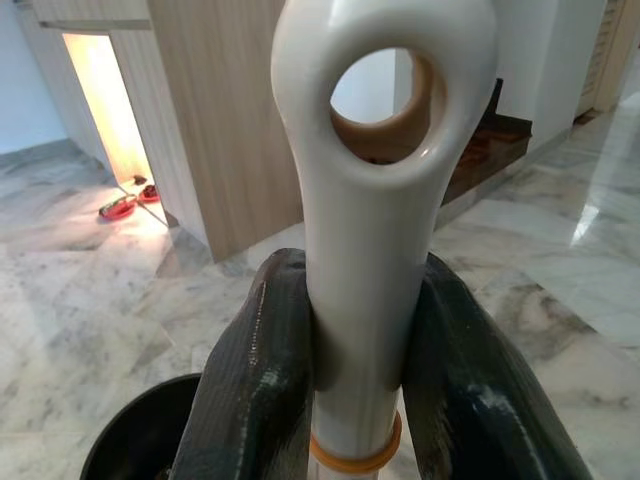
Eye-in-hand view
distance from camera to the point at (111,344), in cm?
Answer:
114.8
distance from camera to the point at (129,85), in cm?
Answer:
135.6
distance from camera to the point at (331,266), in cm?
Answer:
6.5
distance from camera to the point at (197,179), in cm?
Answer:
127.6
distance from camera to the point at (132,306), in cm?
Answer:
128.2
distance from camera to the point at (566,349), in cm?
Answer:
104.0
